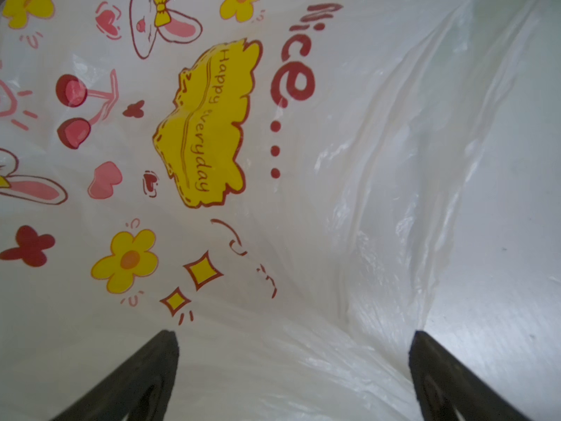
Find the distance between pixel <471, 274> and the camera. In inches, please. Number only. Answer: 5.4
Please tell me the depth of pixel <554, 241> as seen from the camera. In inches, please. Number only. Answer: 4.9
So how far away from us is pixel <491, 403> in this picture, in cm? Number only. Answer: 5.8
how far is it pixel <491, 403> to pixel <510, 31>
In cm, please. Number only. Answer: 18.5
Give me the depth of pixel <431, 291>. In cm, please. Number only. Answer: 14.3
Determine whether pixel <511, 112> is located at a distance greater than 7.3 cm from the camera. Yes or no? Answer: Yes.
